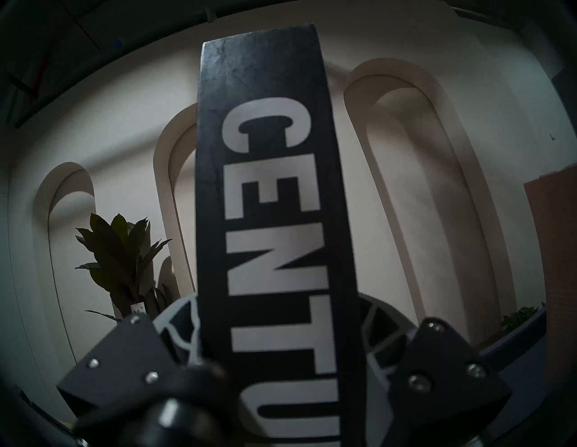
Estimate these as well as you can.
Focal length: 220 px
The camera sees point (433,282) at a depth of 1.38 m.
The range from the camera to point (360,271) is 1.23 m.
Looking through the camera, point (425,313) is about 1.36 m away.
The actual distance between point (459,254) and point (425,313) is close to 0.48 m.
Point (184,85) lies at roughly 1.40 m from the camera.
The range from the camera to point (132,161) is 1.34 m.
